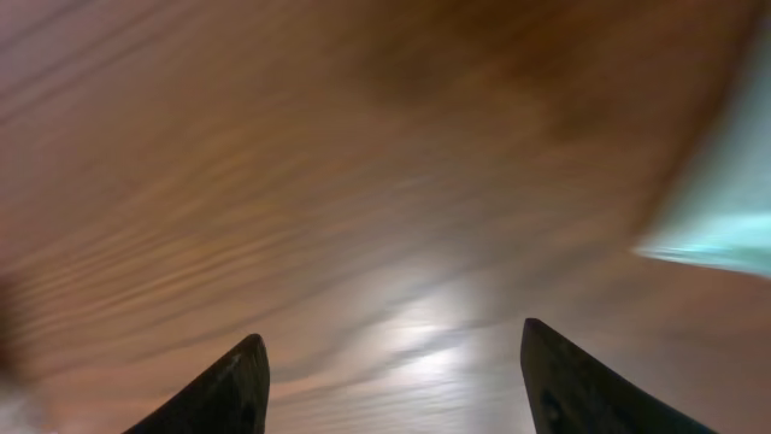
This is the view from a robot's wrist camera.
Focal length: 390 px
[request] How far ahead, along the approach direction, is the green packet at [711, 233] from the gripper fingers?
[reply] The green packet at [711, 233] is 55 mm ahead.
[request] Where is the green packet at [711, 233] left-right relative to the gripper fingers, and how far?
[reply] 120 mm to the right or so.
[request] How far above or below the gripper's pointing line does the green packet at [711, 233] sit in the in-hand camera?
[reply] Shift 7 mm up to line up.
